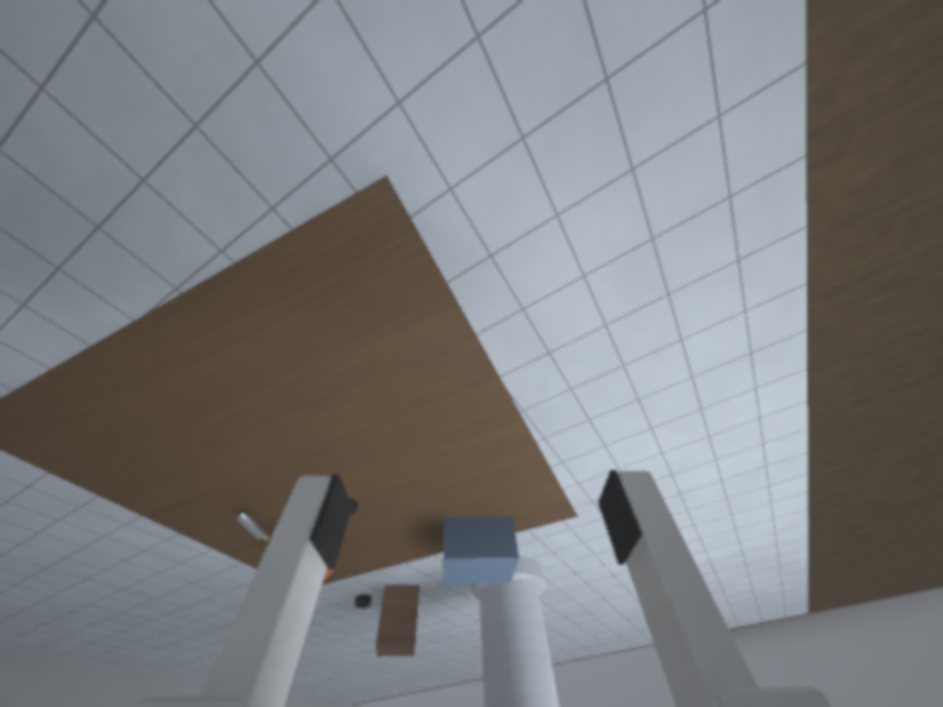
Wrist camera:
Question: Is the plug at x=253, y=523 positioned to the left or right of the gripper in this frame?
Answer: I'd say left.

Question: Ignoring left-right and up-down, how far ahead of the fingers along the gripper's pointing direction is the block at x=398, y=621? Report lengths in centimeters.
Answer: 6.0 cm more.

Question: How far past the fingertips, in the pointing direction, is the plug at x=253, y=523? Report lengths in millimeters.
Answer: About 86 mm along the axis.

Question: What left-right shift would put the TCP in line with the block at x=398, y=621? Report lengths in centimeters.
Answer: Approximately 8.6 cm to the left.

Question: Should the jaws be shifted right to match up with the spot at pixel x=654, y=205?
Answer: yes

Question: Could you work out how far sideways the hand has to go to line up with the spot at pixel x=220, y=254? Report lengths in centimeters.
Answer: 12.8 cm to the left or so.

